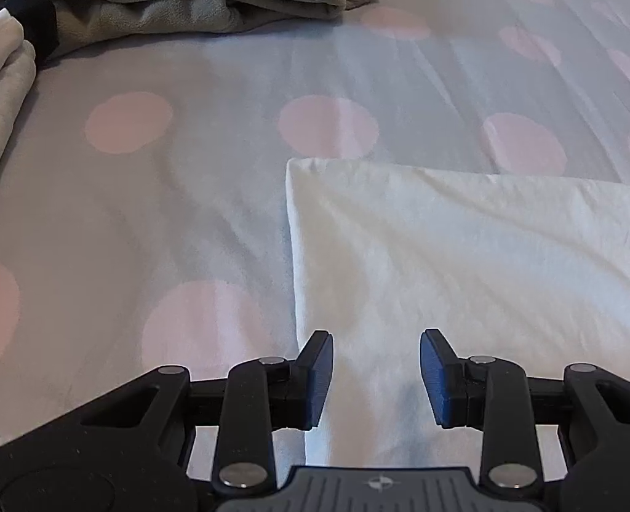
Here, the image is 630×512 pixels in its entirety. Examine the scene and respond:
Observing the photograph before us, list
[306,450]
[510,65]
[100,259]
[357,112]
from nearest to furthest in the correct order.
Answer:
[306,450]
[100,259]
[357,112]
[510,65]

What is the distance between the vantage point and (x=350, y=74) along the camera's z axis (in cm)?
35.6

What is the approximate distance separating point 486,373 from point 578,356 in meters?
0.16

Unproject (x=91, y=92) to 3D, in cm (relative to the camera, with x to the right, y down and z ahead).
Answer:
(-19.0, -13.1, 33.4)

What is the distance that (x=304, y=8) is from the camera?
1.255 feet

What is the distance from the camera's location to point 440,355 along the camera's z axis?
121 millimetres

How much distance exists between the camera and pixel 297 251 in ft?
0.79

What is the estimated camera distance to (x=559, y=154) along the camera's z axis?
32.1 cm

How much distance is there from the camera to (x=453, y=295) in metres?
0.24

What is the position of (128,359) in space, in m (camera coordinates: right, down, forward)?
(-0.096, 0.053, 0.219)

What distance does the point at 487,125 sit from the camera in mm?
332

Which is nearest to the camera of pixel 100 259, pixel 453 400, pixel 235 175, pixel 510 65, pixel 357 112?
pixel 453 400

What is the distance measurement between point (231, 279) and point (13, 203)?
0.17m

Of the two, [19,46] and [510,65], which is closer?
[19,46]

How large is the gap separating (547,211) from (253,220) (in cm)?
19.5

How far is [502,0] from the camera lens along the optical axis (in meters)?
0.48

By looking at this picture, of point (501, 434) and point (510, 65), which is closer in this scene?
point (501, 434)

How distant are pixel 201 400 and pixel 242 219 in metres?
0.18

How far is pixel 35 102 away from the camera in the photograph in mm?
325

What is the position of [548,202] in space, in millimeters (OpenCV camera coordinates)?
(161, -37, 288)

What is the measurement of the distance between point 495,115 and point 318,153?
15.4 centimetres

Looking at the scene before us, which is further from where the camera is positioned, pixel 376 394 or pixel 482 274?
pixel 482 274

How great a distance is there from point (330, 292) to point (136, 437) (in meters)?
0.16
